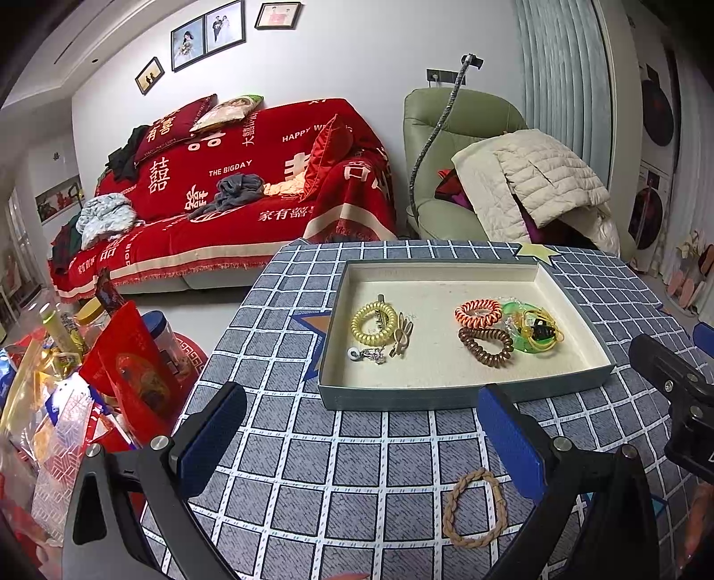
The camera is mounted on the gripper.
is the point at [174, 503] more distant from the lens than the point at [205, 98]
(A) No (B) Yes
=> A
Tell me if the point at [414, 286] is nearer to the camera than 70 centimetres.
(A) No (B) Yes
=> B
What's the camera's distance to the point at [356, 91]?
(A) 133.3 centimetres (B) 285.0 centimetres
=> A
